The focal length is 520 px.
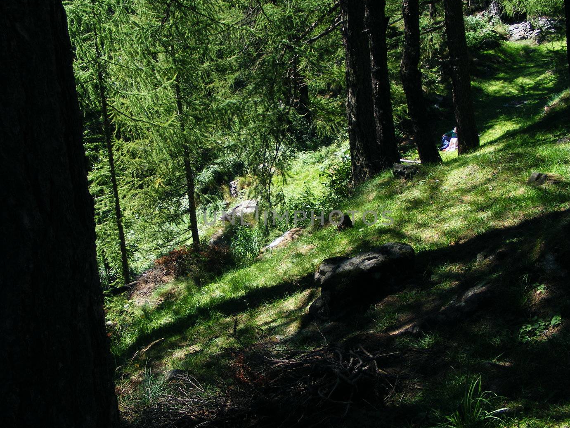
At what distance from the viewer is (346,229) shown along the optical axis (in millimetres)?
8657

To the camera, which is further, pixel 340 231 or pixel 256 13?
pixel 256 13

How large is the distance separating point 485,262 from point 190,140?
827 cm

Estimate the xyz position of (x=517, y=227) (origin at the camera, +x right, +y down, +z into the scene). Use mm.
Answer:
(2636, 157, 5873)

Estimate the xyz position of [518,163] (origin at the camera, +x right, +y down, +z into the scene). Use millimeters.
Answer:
(3662, -794, 8146)

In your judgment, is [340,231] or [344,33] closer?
[340,231]

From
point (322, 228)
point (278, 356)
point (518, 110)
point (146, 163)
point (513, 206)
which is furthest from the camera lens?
point (518, 110)

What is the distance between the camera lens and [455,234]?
6797 mm

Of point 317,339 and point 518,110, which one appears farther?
point 518,110

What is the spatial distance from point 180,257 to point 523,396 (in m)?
10.8

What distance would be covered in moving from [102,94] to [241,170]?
40.2ft

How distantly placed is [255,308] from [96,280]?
5146mm

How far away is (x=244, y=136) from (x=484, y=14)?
23.1 metres

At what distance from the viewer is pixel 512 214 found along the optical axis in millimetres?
6459

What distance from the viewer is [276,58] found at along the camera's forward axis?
1185cm

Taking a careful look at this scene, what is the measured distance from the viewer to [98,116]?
1194 cm

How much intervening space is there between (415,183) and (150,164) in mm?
6206

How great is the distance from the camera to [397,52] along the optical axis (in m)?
15.3

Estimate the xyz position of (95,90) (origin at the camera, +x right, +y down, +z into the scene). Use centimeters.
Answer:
(-356, -232, 994)

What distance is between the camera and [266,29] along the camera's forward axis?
12731 mm

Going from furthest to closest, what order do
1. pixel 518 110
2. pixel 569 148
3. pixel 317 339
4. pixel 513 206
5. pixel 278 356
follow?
pixel 518 110
pixel 569 148
pixel 513 206
pixel 317 339
pixel 278 356

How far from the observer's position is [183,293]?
10.7 metres

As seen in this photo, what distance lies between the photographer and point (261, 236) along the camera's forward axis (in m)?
13.5
